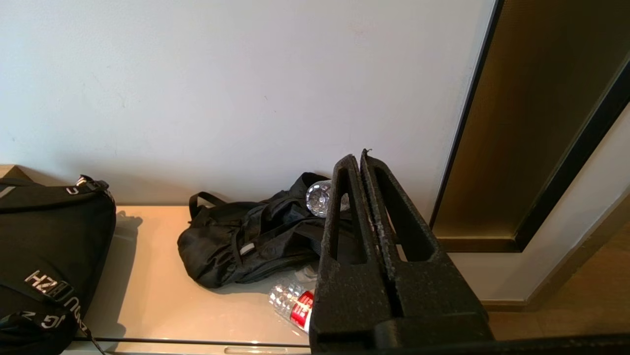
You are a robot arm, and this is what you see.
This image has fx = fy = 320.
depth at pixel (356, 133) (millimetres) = 639
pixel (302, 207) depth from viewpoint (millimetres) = 633
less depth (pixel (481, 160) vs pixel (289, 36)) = pixel (289, 36)
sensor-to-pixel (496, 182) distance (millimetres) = 764
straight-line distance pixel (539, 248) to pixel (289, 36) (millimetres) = 989
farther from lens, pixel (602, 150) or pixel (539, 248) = pixel (539, 248)
